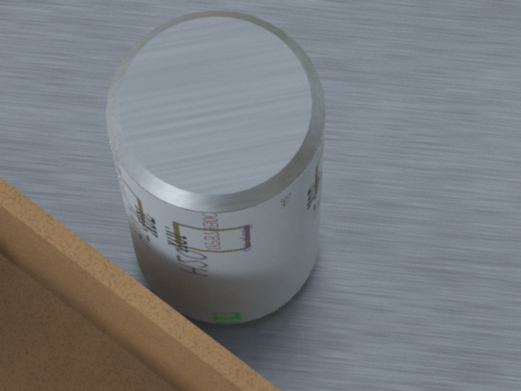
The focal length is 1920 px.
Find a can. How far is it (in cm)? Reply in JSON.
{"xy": [220, 163], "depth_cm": 56.8}
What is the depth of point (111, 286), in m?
0.604
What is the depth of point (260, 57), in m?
0.580
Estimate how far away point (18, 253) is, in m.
0.661
